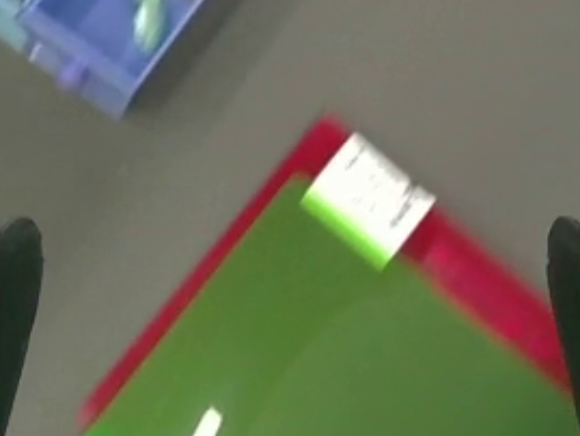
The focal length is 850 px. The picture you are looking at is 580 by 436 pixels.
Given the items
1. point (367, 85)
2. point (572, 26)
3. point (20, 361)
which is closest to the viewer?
point (20, 361)

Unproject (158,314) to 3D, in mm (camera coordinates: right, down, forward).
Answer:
(-81, 58, 532)

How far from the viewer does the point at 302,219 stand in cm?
55.0

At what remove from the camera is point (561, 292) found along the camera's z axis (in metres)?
0.144

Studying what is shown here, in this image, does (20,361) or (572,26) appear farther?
(572,26)

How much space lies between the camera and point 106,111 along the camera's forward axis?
21.23 inches

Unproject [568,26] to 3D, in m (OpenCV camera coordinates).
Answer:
(0.211, -0.144, 0.621)

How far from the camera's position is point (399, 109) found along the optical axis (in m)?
0.584

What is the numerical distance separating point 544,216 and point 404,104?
0.422 feet

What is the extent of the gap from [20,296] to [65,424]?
1.313 ft

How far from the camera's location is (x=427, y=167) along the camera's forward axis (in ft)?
1.916

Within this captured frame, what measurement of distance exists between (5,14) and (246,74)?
16.0 cm

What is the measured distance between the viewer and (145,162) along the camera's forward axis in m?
0.542

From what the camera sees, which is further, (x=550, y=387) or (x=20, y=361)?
(x=550, y=387)

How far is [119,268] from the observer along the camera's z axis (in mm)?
532

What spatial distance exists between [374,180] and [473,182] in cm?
7.9

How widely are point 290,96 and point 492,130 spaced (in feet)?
0.490

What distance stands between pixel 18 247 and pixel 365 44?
0.473 meters

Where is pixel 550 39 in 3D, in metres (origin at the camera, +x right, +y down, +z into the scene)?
(0.195, -0.133, 0.617)

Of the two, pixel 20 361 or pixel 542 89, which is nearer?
pixel 20 361

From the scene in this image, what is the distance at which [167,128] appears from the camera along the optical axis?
54.7 centimetres

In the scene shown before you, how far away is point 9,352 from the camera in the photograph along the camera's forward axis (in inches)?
5.42

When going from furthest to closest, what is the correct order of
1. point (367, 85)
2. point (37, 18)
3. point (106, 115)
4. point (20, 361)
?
1. point (367, 85)
2. point (106, 115)
3. point (37, 18)
4. point (20, 361)
